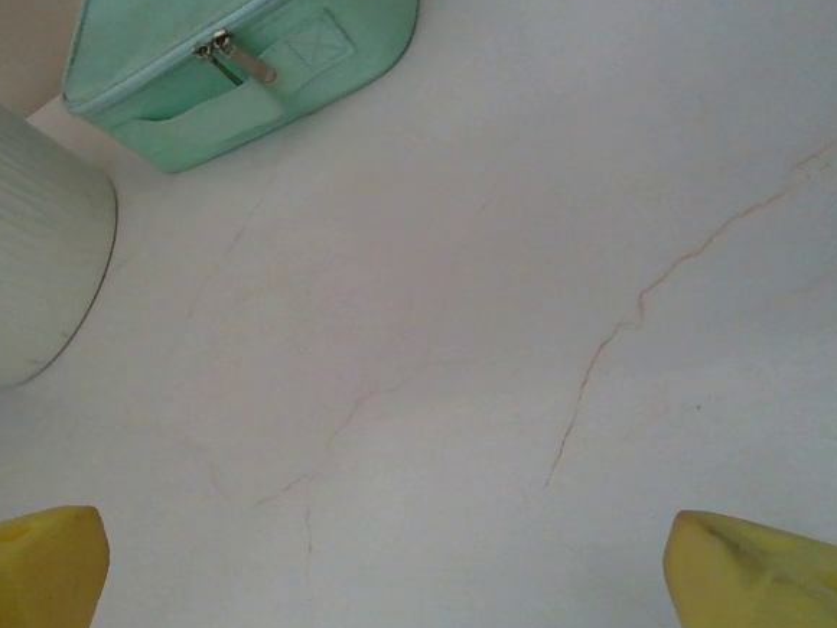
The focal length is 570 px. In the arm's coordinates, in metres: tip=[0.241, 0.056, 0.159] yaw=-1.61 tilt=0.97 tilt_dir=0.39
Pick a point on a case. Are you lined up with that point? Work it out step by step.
Case: pixel (237, 67)
Where the gripper would land if lowered straight down: (593, 550)
Gap right in the image ≈ -0.156 m
Gap up in the image ≈ 0.270 m
Image right, in the arm's axes = (cos(yaw), sin(yaw)) = (cos(-1.61), sin(-1.61)) = (-0.039, -0.999)
Image up, in the arm's axes = (-sin(yaw), cos(yaw)) = (0.999, -0.039)
Move = gap right × image right + gap up × image up = -0.156 × (-0.039, -0.999) + 0.270 × (0.999, -0.039) = (0.276, 0.145) m
New position = tip + move = (0.241, 0.056) + (0.276, 0.145) = (0.517, 0.201) m
Length of the move = √(0.276² + 0.145²) = 0.312 m
Lined up (within 0.02 m)? 0.312 ≥ 0.02, so no
